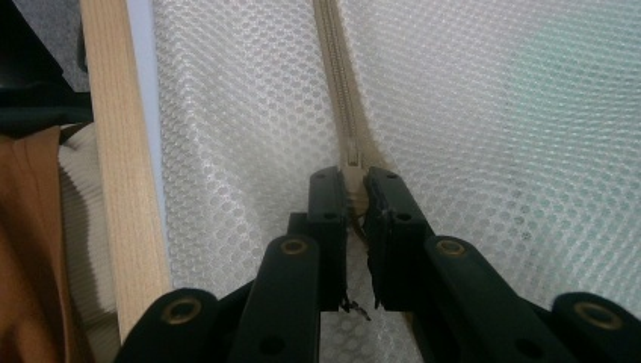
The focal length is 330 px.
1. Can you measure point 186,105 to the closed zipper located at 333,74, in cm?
About 5.9 cm, straight-line.
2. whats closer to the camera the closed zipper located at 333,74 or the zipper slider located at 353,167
The zipper slider.
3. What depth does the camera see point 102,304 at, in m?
It's 0.165 m away.
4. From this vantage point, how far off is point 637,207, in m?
Roughly 0.120 m from the viewpoint.
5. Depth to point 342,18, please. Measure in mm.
About 147 mm.
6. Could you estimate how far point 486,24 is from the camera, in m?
It's about 0.150 m away.
